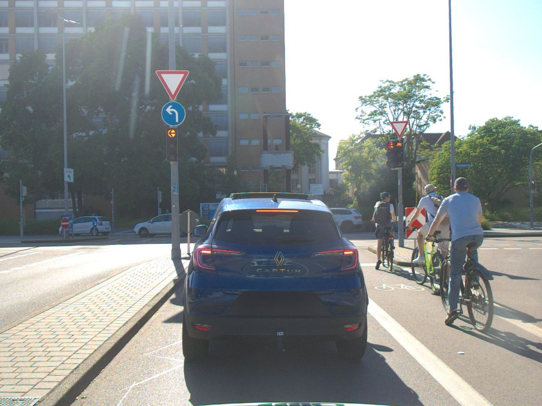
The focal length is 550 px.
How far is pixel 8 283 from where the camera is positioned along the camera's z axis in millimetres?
10995

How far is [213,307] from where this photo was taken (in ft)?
15.8

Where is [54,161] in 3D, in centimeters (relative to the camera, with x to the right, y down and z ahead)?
(-1940, -354, 4894)

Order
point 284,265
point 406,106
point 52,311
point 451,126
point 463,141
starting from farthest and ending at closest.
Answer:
1. point 406,106
2. point 463,141
3. point 451,126
4. point 52,311
5. point 284,265

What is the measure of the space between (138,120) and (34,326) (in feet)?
149

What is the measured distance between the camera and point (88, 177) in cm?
5076

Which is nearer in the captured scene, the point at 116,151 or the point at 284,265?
the point at 284,265

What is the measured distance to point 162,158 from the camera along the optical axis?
53.6 metres

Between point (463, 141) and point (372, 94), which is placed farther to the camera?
point (372, 94)

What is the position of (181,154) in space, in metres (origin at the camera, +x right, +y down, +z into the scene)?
(-8.80, -4.51, 53.49)

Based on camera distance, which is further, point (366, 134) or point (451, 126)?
point (366, 134)

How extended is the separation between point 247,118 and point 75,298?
72.7m

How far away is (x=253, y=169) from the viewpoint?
261 feet

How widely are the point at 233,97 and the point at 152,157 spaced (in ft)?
96.2

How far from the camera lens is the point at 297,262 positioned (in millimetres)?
4866

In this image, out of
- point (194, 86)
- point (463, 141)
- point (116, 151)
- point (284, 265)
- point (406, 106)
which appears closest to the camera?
point (284, 265)

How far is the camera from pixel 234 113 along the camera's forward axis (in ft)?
261

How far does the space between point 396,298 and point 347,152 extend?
71.7 meters

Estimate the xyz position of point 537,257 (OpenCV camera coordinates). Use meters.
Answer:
(7.13, 1.39, 14.62)

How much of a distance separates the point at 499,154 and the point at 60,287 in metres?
39.0

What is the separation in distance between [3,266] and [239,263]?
1208 cm

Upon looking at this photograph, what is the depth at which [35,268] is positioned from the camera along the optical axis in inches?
539

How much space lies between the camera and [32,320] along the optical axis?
6.62 m
